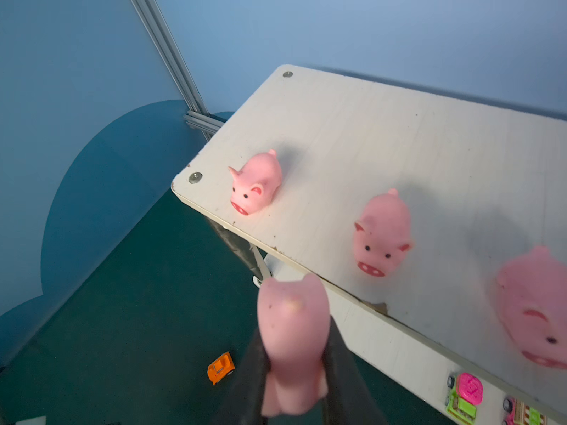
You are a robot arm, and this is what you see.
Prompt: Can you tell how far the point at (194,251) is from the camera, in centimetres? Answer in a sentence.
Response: The point at (194,251) appears at a camera distance of 58.6 cm.

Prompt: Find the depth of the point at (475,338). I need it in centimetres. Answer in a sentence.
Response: The point at (475,338) appears at a camera distance of 12.9 cm.

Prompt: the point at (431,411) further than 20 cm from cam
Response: yep

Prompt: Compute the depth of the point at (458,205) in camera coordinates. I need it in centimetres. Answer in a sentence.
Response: The camera sees the point at (458,205) at a depth of 16.4 cm.

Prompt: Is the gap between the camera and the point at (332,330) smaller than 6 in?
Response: yep

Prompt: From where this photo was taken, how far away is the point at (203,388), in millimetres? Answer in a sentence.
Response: The point at (203,388) has a depth from the camera of 450 mm.

